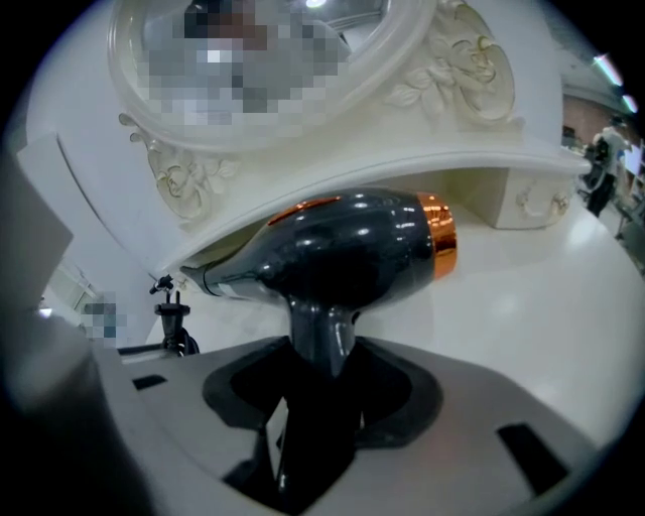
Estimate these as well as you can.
Locate the hair dryer and estimate the distance from the camera (meters). Answer: (343, 251), 0.076 metres
